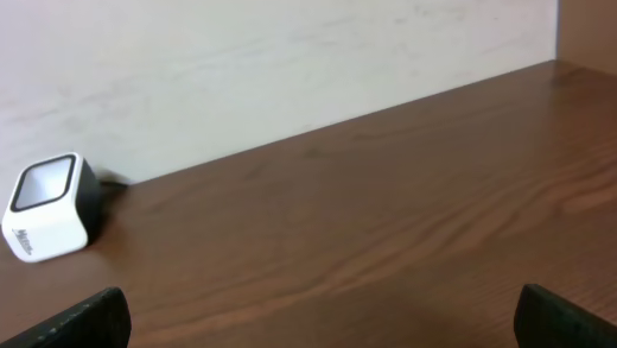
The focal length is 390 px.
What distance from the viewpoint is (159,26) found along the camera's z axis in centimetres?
51.1

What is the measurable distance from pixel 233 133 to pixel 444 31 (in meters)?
0.356

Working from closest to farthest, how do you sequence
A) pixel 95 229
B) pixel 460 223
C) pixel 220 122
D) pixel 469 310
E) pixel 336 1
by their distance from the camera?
pixel 469 310
pixel 460 223
pixel 95 229
pixel 336 1
pixel 220 122

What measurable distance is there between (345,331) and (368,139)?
1.026 feet

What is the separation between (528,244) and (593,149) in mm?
171

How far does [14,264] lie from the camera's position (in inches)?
18.89

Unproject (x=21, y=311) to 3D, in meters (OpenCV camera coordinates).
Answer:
(-0.294, 0.141, 0.394)

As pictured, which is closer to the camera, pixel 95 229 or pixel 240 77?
pixel 95 229

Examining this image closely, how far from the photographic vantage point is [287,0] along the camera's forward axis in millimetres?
525

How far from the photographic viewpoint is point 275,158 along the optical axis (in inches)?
21.88

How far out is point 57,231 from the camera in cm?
44.8

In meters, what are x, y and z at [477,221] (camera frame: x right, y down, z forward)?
(0.153, 0.043, 0.344)

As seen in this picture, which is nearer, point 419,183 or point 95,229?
point 419,183

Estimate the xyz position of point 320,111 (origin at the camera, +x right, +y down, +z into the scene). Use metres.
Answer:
(0.020, -0.097, 0.600)

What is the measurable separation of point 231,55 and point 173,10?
9.0 cm

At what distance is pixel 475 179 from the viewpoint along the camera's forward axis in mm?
397

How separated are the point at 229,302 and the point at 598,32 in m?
0.613

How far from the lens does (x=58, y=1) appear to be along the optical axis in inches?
18.86

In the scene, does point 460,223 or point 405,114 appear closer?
point 460,223

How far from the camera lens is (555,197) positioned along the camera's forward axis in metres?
0.344

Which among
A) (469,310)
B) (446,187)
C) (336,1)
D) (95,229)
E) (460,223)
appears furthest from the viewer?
(336,1)

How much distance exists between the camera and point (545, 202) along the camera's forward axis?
343 millimetres

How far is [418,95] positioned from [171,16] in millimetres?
380
